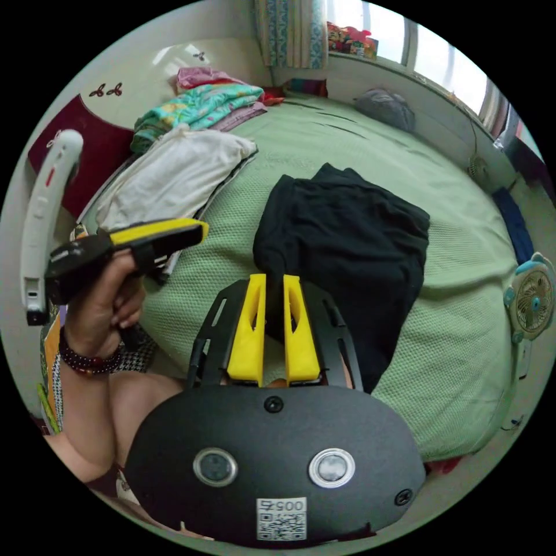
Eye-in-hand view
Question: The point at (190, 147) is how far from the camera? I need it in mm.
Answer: approx. 223 millimeters

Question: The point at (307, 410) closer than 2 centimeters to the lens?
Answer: no

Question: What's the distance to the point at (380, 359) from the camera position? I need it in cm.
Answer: approx. 18.4 centimeters

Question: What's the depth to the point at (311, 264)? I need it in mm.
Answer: approx. 230 millimeters

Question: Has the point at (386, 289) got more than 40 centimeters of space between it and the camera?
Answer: no

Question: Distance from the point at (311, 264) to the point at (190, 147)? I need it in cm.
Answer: approx. 32.6 centimeters

